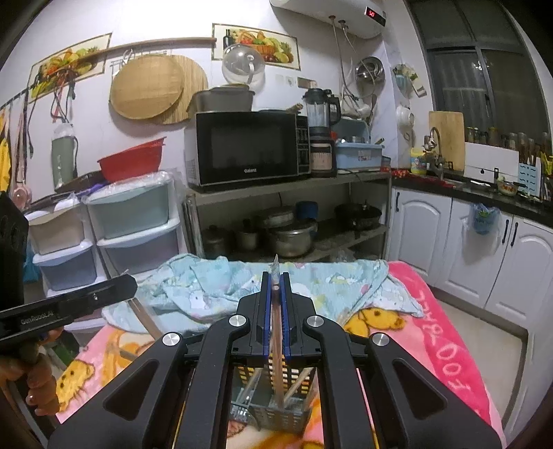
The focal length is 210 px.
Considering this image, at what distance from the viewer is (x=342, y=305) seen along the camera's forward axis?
0.408 metres

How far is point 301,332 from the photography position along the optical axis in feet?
0.247

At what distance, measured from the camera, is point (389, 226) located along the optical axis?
1.279m

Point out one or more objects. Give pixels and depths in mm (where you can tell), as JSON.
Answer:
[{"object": "pink cartoon blanket", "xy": [449, 328]}, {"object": "microwave", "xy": [245, 149], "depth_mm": 711}, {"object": "clear wrapper", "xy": [277, 345]}, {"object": "crumpled light-blue cloth", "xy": [311, 287], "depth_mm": 473}, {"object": "dark slotted utensil basket", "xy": [294, 414]}]

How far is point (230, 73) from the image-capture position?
910 mm

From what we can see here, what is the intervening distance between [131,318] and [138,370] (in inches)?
18.92

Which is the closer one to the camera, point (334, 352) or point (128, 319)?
point (334, 352)

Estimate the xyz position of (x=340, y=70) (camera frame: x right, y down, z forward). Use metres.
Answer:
(0.502, -1.179, 1.227)

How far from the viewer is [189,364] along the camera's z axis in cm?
6.2

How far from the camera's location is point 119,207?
567 mm

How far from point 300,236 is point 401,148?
1.180 m

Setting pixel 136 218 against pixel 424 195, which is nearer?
pixel 136 218

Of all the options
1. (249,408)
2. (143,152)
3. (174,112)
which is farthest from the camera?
(174,112)

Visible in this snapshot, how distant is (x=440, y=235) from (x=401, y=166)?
68.4 centimetres

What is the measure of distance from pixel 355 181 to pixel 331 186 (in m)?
0.432

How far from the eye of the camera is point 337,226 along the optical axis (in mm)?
1312

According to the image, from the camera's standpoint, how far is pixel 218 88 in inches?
23.49

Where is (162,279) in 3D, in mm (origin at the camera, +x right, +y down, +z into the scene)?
(-318, 150, 532)
